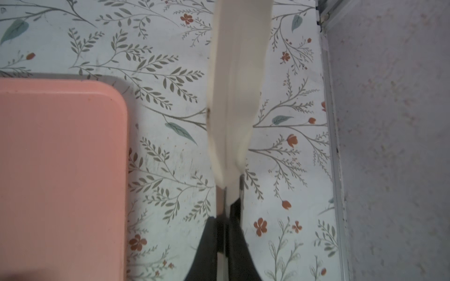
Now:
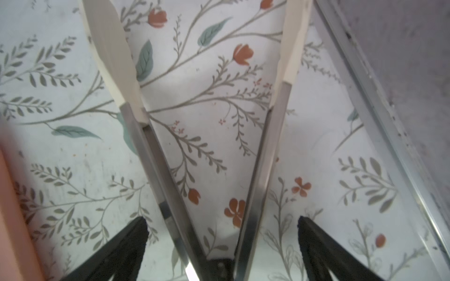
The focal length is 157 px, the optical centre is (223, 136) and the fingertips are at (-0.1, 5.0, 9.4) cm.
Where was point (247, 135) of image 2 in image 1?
[280, 185]
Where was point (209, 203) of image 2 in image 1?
[247, 214]
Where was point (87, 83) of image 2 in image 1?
[200, 106]
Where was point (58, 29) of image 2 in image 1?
[194, 62]
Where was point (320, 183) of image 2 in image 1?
[306, 228]
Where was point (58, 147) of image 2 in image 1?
[166, 135]
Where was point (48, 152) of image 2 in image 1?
[158, 135]
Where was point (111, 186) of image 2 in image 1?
[192, 178]
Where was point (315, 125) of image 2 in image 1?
[313, 197]
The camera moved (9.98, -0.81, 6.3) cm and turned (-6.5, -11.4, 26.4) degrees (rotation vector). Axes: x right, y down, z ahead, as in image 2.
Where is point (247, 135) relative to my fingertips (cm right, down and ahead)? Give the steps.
In image 1: (280, 185)
Lens distortion: small
Corrected for the turn = (280, 185) rotated by (6.5, 11.4, -26.4) degrees = (330, 131)
Shift in x = 330 - 247 = 83 px
Pixels from centre = 330 - 223 = 107 px
Depth = (focal length × move right - pixels from centre × move ahead) / shift = (157 × 9.98 - 107 × 6.3) / 83 = (1566.86 - 674.1) / 83 = 892.76 / 83 = 10.8 cm
Right of the camera = (x - centre x) × depth / focal length = (247 - 223) × 10.8 / 157 = 1.7 cm
Down from the camera = (y - centre y) × depth / focal length = (135 - 136) × 10.8 / 157 = -0.1 cm
From the fingertips = (right, down, depth) - fingertips = (1.7, -0.1, 10.8) - (-0.1, 5.0, 9.4) = (1.8, -5.1, 1.4) cm
Would closing now pinch that exact spot? no
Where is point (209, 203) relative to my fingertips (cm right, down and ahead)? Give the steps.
In image 1: (247, 214)
Lens distortion: small
Corrected for the turn = (247, 214) rotated by (6.5, 11.4, -26.4) degrees = (307, 172)
Shift in x = 307 - 209 = 98 px
Pixels from centre = 307 - 223 = 84 px
Depth = (focal length × move right - pixels from centre × move ahead) / shift = (157 × 9.98 - 84 × 6.3) / 98 = (1566.86 - 529.2) / 98 = 1037.66 / 98 = 10.6 cm
Right of the camera ≈ -0.9 cm
Down from the camera ≈ 4.2 cm
From the fingertips = (right, down, depth) - fingertips = (-0.9, 4.2, 10.6) - (-0.1, 5.0, 9.4) = (-0.8, -0.8, 1.2) cm
Would closing now pinch that exact spot? maybe
